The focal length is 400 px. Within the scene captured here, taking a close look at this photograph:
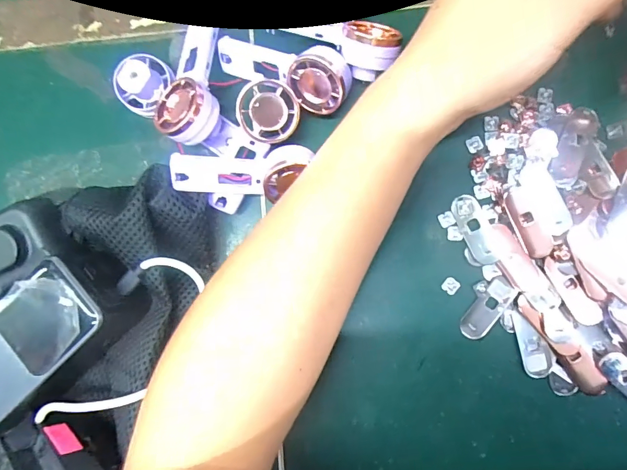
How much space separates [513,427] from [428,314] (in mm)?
96

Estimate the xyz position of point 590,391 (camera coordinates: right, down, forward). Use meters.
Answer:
(0.186, 0.105, 0.254)

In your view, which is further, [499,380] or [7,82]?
[7,82]

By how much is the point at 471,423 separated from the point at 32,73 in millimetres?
412

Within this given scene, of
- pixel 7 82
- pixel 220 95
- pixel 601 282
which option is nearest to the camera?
pixel 601 282

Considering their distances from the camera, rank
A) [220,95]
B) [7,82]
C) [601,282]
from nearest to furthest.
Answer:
[601,282] < [220,95] < [7,82]

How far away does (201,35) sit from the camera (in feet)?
0.944

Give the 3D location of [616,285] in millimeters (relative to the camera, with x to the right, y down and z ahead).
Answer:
(196, 32, 242)

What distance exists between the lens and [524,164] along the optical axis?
0.259m

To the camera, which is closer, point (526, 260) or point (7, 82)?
point (526, 260)

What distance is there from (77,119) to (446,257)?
0.292m

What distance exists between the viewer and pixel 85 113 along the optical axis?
0.318 metres

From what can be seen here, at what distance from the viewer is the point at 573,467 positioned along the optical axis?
0.258 meters

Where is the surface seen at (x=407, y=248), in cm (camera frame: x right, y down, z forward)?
(6.8, 1.0, 28.0)

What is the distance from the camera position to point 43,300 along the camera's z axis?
24.9 centimetres

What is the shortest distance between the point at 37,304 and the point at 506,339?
295 mm

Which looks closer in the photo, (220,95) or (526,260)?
(526,260)

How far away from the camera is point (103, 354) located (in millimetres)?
297

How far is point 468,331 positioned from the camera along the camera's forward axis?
27.1cm

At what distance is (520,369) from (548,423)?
0.040m

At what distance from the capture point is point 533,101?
266 millimetres

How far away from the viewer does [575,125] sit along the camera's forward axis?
25.9 centimetres

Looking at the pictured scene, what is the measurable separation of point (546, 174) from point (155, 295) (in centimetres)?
27.5
